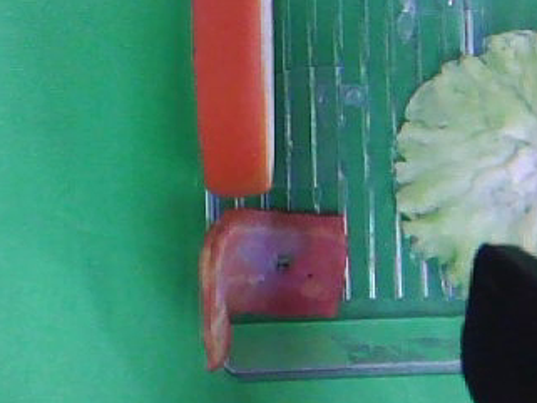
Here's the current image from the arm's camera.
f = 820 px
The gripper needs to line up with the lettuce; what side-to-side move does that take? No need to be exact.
right by 141 mm

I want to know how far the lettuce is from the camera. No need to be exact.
321 mm

